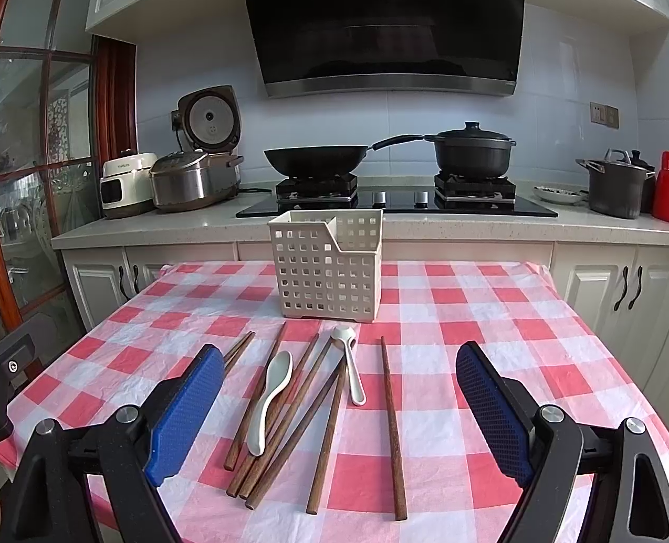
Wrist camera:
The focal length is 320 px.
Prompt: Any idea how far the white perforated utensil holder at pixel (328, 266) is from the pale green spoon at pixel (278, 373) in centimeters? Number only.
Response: 16.1

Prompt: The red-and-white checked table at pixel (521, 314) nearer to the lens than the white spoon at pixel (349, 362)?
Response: no

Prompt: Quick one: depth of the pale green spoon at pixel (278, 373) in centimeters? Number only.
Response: 34.3

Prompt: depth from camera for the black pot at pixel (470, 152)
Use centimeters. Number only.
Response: 75.4

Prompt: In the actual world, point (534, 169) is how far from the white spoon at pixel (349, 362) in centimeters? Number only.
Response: 117.1

